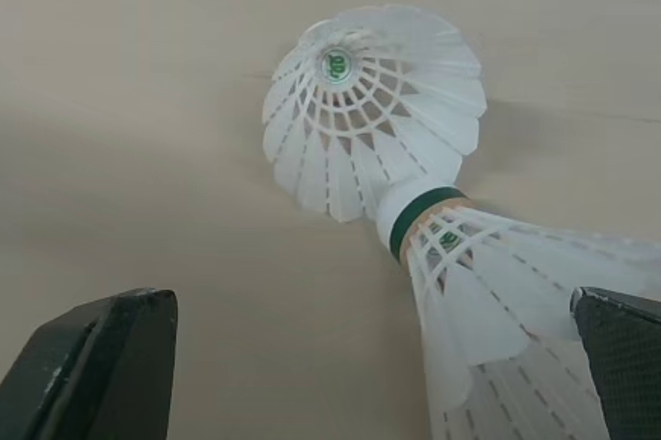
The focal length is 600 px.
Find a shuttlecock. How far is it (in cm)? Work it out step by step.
Location: (377, 102)
Edges: (266, 154), (477, 62)
Apparent size = sqrt((477 - 266)**2 + (154 - 62)**2) = 230 px
Actual size ~ 7.4 cm
Depth = focal length * actual size / apparent size = 600 * 7.4 / 230 = 19.3 cm
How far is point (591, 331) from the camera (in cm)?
9.5
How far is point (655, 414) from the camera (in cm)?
7.7
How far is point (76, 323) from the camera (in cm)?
7.4
